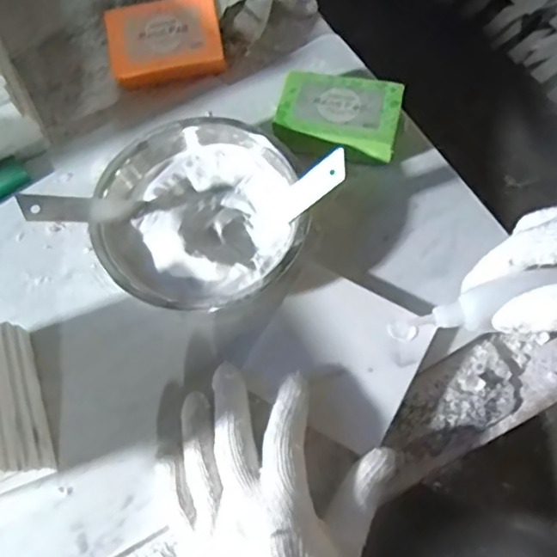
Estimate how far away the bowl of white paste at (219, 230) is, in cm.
40.6
